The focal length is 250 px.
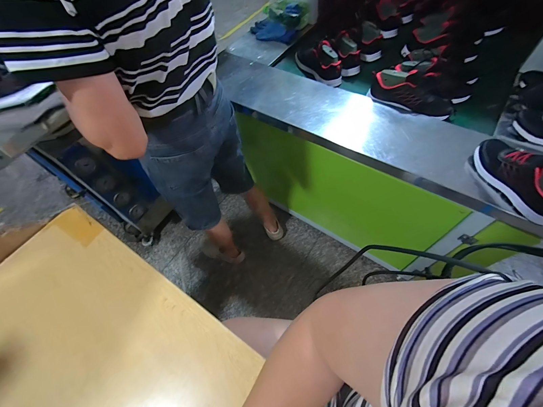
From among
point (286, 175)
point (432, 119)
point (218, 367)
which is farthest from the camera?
point (286, 175)

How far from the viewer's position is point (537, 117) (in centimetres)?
70.1

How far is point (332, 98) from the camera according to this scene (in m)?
0.89

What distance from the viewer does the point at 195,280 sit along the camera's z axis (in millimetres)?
1319

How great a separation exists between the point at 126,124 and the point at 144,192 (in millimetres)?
890

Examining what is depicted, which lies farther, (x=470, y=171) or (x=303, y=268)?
(x=303, y=268)

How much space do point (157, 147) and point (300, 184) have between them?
707mm

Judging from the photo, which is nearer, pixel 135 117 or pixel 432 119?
pixel 135 117

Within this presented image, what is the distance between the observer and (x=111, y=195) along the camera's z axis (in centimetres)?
110.4

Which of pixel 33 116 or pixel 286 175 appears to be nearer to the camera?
pixel 33 116

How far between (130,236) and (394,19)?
1.68 meters

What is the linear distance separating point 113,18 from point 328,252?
4.033 feet

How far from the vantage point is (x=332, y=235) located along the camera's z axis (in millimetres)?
1305

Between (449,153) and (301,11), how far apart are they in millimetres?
860

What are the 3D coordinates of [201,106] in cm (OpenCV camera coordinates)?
(-16.1, -22.4, 58.8)

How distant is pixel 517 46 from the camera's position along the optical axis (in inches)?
35.94

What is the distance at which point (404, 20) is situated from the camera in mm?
1173

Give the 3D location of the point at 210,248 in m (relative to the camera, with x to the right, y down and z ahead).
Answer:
(-0.343, 0.254, 1.431)

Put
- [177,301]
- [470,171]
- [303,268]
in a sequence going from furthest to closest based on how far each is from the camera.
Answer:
[303,268] → [470,171] → [177,301]

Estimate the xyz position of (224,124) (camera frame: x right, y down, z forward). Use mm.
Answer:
(-122, -209, 669)

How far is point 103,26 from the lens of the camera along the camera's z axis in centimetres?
32.1

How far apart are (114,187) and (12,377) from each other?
741 mm

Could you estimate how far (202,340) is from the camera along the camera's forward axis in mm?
484
